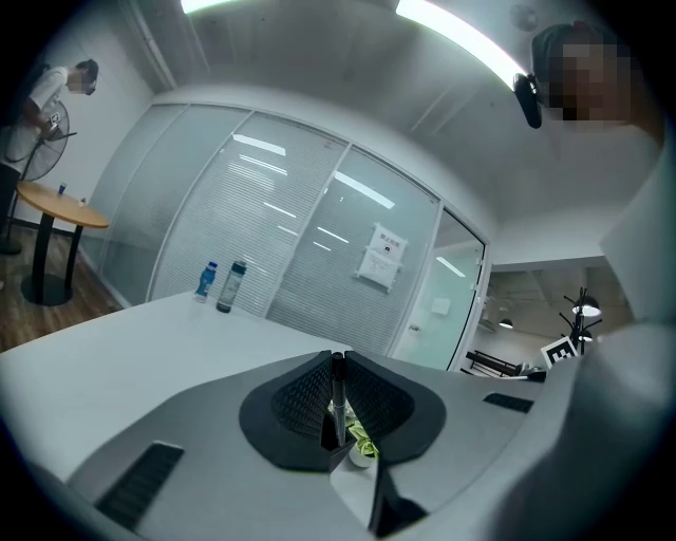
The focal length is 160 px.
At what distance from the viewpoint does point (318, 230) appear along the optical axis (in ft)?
3.973

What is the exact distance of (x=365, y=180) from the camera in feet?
4.297

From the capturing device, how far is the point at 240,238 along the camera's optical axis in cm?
108.2

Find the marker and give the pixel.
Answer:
(336, 399)

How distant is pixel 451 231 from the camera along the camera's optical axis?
62.01 inches

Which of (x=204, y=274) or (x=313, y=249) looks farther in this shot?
(x=313, y=249)

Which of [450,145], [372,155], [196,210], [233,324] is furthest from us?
[450,145]

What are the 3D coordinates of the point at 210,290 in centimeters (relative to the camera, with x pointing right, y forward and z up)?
(-96.2, 101.1, -13.5)

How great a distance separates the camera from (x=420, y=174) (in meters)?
1.439

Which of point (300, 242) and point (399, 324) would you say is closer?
point (300, 242)

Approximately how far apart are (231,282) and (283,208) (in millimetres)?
732

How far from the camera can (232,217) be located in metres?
1.075

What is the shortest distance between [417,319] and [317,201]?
175.3 centimetres

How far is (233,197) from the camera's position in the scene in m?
1.081

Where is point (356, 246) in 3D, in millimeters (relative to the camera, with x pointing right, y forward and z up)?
(146, 1265, 205)

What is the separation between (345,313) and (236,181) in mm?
1422

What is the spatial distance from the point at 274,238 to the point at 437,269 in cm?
171.4

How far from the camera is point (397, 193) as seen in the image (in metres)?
1.366
